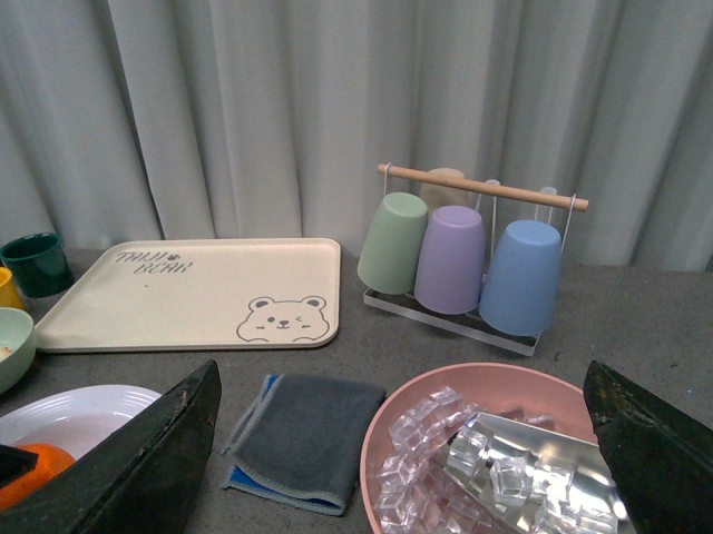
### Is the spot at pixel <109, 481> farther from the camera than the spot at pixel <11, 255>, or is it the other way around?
The spot at pixel <11, 255>

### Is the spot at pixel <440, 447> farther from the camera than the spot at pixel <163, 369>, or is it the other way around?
The spot at pixel <163, 369>

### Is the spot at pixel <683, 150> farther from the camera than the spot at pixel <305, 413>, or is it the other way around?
The spot at pixel <683, 150>

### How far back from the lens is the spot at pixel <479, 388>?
Roughly 37.1 centimetres

